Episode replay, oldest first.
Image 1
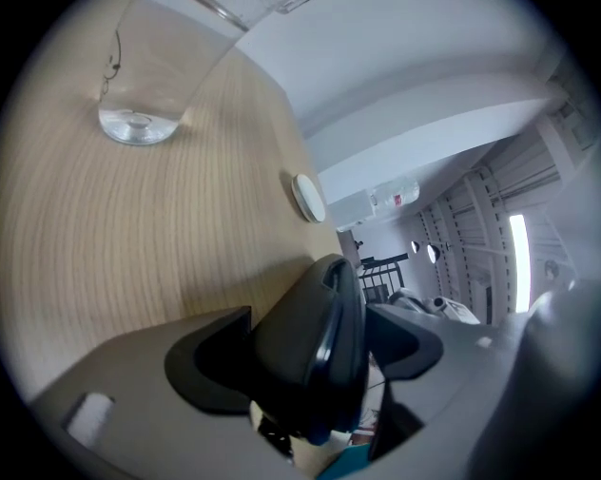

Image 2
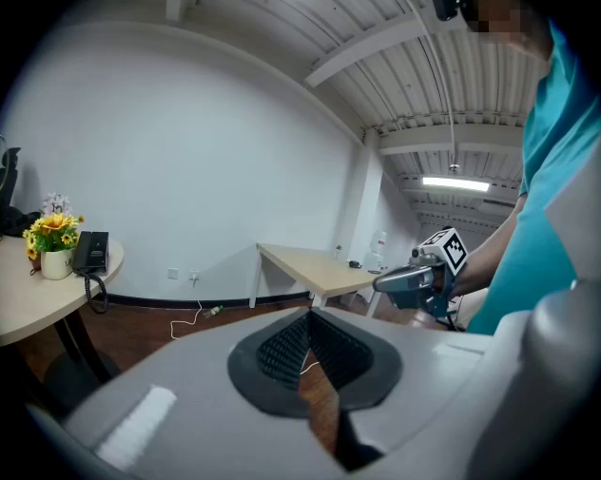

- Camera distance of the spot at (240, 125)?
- 989 millimeters
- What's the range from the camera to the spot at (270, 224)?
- 1396 millimeters
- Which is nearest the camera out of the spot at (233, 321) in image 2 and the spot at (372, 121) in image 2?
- the spot at (233, 321) in image 2
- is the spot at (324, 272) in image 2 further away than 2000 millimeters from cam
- no
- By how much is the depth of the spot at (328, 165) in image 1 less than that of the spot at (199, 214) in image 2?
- 309 millimeters
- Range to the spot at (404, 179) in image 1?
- 994 millimeters
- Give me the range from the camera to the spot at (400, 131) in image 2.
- 1559 millimeters
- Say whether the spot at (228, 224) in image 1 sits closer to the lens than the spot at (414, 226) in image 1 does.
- yes
